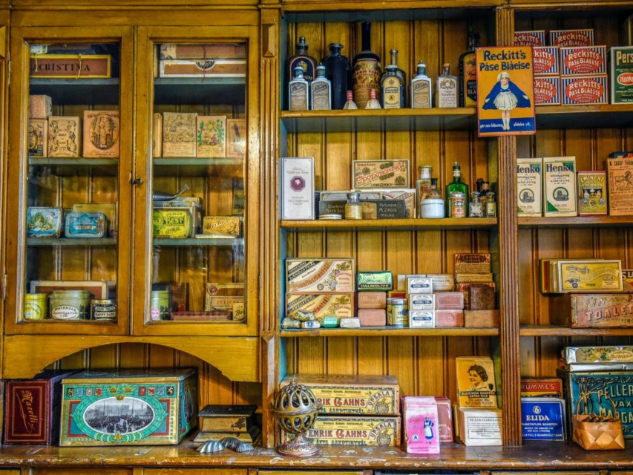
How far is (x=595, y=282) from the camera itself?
2.38 m

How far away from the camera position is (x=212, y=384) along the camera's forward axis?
8.64 feet

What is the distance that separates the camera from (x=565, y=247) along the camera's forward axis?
2612 millimetres

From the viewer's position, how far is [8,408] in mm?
2317

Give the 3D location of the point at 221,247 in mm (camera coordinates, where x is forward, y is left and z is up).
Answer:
(2387, 391, -41)

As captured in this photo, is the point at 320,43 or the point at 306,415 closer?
the point at 306,415

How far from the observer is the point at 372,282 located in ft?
8.18

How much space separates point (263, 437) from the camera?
2.28 m

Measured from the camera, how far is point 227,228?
7.81 feet

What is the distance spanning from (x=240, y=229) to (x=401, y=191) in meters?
0.71

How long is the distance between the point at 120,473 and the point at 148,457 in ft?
0.41

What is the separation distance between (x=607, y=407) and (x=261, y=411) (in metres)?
1.44

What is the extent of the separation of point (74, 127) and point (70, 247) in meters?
0.50

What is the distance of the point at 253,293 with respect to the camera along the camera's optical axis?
2299 millimetres

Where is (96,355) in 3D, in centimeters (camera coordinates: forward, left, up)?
(267, 101, -54)

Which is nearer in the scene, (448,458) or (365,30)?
(448,458)

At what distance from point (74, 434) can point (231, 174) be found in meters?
1.21

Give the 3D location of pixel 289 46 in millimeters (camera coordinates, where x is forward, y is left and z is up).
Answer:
(2705, 128, 893)

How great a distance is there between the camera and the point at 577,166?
262 centimetres

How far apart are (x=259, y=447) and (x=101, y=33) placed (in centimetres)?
178

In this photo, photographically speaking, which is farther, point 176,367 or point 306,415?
point 176,367
